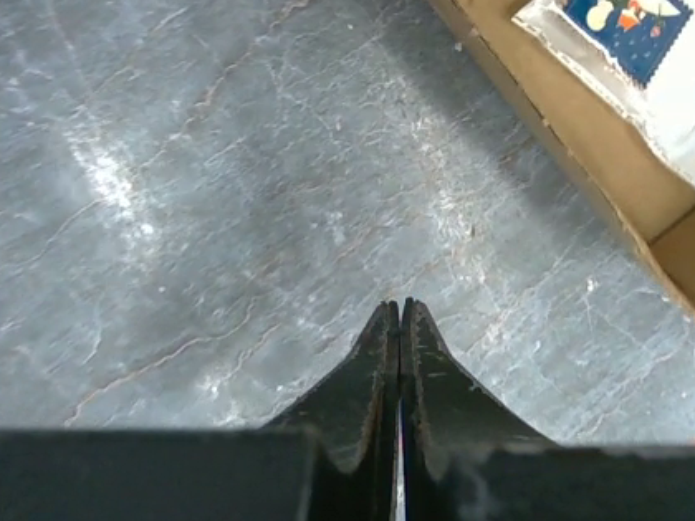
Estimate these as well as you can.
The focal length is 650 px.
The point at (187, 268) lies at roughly 20 cm from the camera.
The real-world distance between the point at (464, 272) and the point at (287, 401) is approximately 7 cm.
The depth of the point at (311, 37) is 19 cm.
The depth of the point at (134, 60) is 18 cm.
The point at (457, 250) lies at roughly 21 cm from the camera.
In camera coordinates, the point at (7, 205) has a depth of 19 cm.
